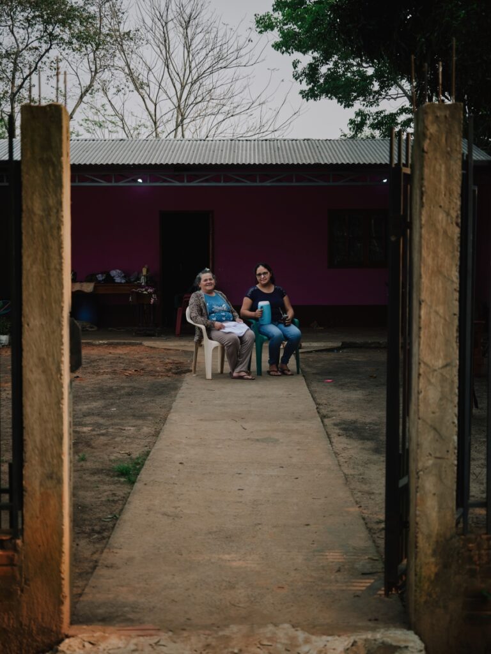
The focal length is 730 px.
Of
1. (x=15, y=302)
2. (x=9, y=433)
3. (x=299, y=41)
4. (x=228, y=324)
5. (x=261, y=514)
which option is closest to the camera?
(x=15, y=302)

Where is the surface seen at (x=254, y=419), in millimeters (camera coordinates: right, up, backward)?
(84, -840, -6676)

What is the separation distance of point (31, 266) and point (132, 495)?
6.91ft

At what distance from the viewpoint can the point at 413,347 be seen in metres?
2.85

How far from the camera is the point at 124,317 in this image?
52.1 feet

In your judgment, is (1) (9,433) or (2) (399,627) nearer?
(2) (399,627)

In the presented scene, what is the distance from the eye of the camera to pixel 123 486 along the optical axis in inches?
186

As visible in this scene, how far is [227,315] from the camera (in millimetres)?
9211

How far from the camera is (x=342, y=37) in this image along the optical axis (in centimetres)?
1536

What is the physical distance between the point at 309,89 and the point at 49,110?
23.9 meters

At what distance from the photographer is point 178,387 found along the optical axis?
8.62 meters

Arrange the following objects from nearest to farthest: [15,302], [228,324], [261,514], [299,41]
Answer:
[15,302], [261,514], [228,324], [299,41]

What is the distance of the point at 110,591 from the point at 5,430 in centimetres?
361

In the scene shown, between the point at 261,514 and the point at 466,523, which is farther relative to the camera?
the point at 261,514

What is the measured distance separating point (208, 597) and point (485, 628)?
1113mm

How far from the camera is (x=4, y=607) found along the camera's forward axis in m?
2.79

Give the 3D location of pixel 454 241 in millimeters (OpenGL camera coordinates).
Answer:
(783, 322, -2754)

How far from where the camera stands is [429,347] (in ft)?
9.12

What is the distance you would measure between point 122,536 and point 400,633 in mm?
1560

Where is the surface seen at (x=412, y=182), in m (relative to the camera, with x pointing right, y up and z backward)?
(0.65, 0.56, -2.88)

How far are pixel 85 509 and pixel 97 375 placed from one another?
17.9ft

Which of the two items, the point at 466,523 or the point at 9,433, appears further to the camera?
the point at 9,433

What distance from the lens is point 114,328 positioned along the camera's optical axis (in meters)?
15.6
